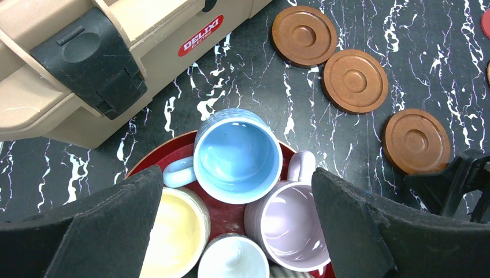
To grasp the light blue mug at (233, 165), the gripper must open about 92 millimetres.
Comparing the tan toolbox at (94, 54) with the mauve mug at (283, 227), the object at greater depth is the mauve mug.
